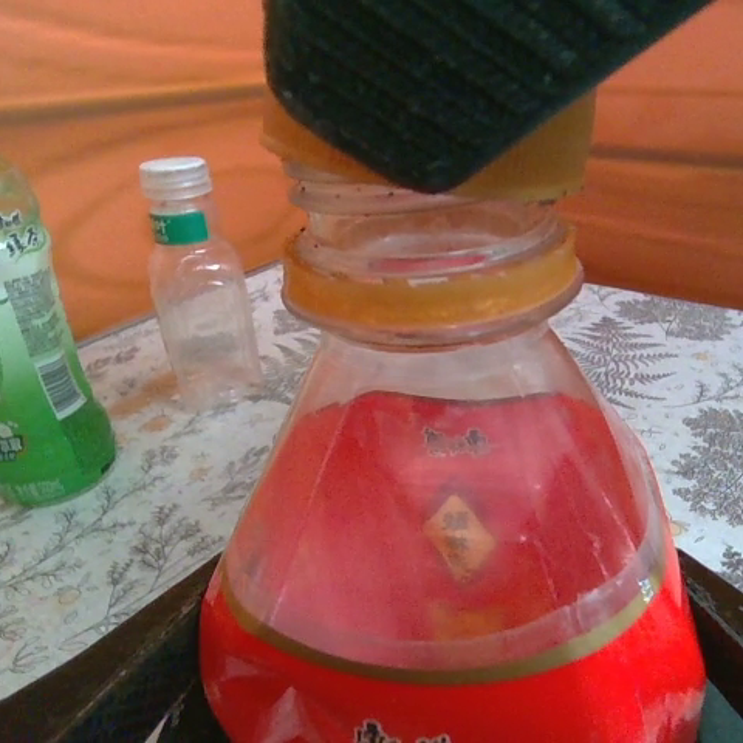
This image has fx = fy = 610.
[request] What is the projected distance from the fingertips to the green bottle seen at 11,355 along the approach direction, in inches? Round it. Don't use digits.
[reply] eight inches
[request] to reach the green bottle seen at 11,355 do the jaws go right? Yes or no?
[reply] no
